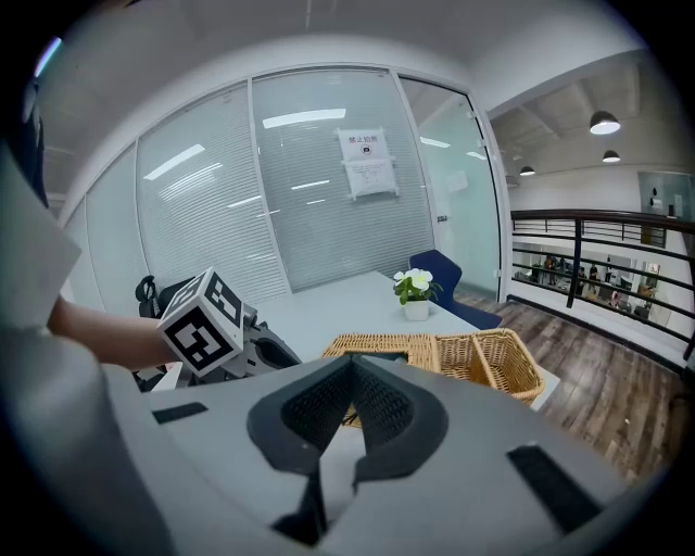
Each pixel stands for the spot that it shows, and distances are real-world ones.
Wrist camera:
How far off is the spot at pixel x=346, y=294 from the spot at pixel x=253, y=368?
Answer:
Approximately 0.633 m
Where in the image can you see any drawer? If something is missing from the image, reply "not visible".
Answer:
not visible
depth of the box @ x=462, y=359
If something is missing from the image, reply "not visible".
Answer:
Approximately 0.234 m
